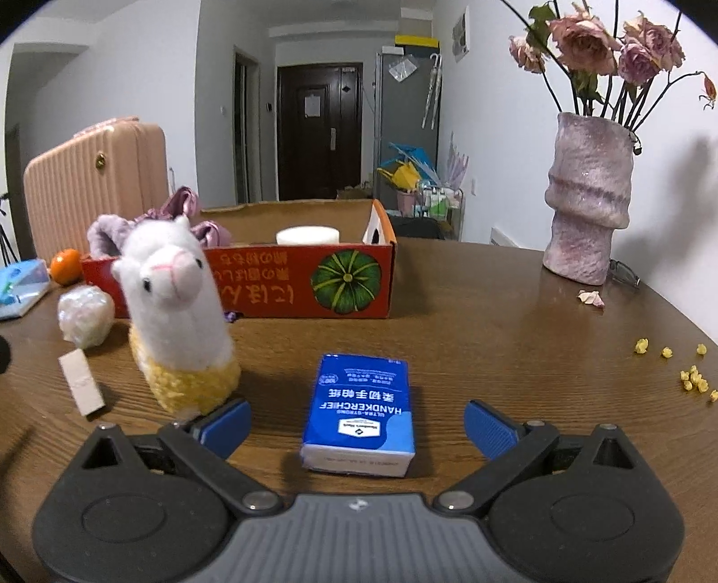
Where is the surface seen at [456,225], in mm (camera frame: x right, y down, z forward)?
(566, -580, 1853)

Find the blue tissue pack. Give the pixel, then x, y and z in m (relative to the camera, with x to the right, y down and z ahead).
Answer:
(360, 414), at (0.000, 0.044, 0.160)

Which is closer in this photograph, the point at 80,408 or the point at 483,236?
the point at 80,408

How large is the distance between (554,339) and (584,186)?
22.9 centimetres

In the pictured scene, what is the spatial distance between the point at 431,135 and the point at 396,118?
1.096ft

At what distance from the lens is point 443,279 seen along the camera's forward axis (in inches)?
15.06

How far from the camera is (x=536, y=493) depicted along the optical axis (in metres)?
0.05

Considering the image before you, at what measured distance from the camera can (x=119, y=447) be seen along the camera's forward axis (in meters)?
0.06

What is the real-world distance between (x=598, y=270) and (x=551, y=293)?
0.365 ft

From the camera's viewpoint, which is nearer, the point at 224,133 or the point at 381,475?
the point at 381,475

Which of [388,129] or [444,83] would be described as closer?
[444,83]

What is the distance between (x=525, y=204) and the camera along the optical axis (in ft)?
3.31

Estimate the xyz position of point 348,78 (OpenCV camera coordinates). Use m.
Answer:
(-0.150, -3.256, 3.552)

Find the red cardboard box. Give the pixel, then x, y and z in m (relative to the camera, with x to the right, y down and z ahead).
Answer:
(269,292), at (-0.077, -0.027, 0.278)

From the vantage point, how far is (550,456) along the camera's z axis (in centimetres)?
7.7

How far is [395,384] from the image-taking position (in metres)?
0.18

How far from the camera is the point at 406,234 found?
1.11 meters

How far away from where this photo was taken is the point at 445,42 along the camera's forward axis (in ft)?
6.10

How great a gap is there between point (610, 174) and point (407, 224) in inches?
32.36
